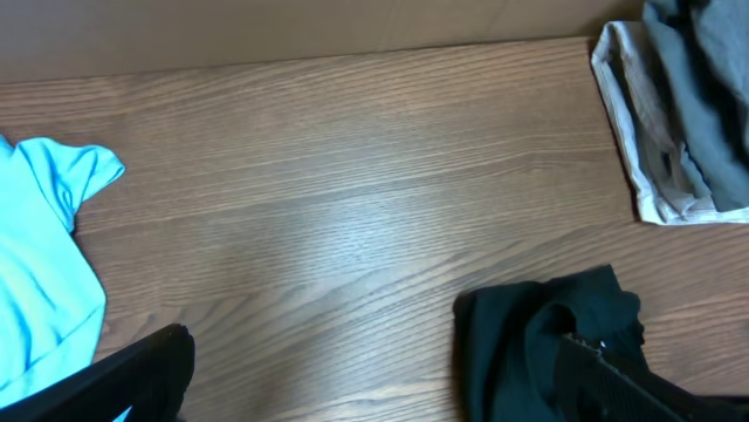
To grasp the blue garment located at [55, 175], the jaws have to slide left.
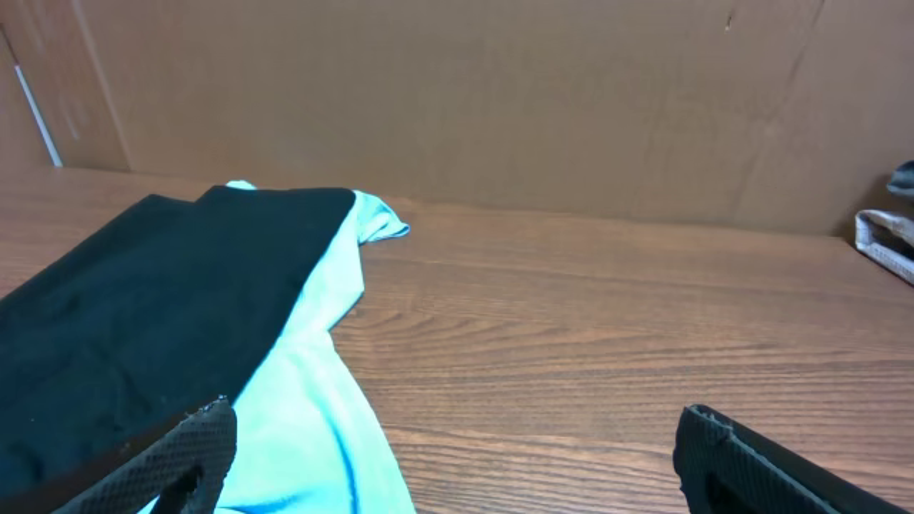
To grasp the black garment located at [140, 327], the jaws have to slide left.
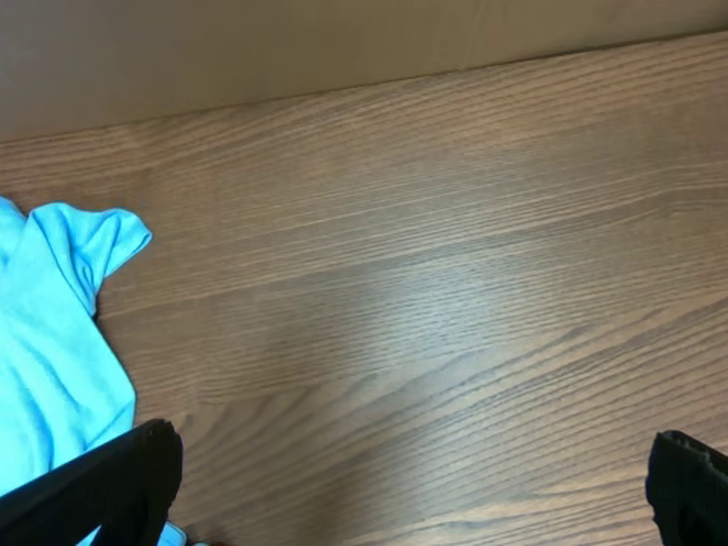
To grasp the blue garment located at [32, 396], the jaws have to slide left.
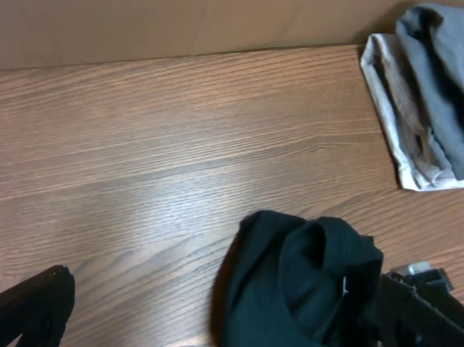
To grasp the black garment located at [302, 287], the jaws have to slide right.
